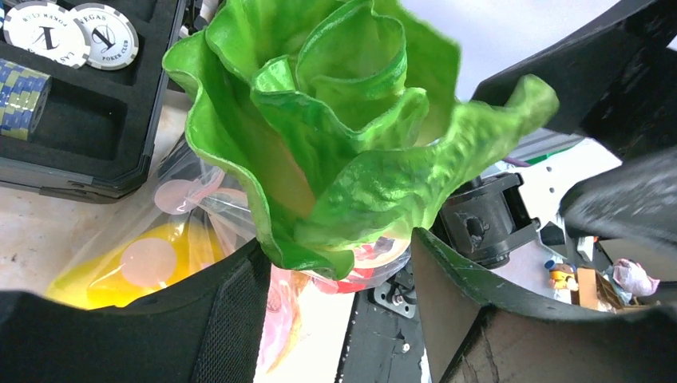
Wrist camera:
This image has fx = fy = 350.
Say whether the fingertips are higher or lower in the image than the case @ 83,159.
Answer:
The fingertips are lower in the image.
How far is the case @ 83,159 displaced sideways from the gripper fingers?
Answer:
148 millimeters to the left to line up with the case @ 83,159.
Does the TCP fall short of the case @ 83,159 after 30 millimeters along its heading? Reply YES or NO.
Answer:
YES
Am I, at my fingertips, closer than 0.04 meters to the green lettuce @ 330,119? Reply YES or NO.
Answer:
NO
